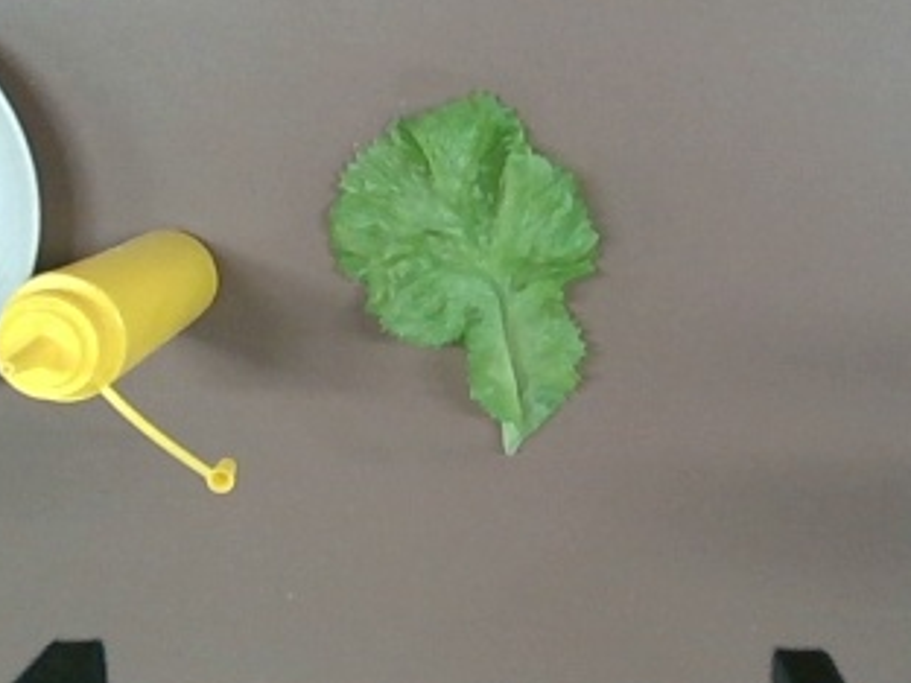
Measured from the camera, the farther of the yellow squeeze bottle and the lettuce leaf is the lettuce leaf.
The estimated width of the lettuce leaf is 0.142 m.
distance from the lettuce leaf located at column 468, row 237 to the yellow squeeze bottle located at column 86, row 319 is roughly 0.186 m
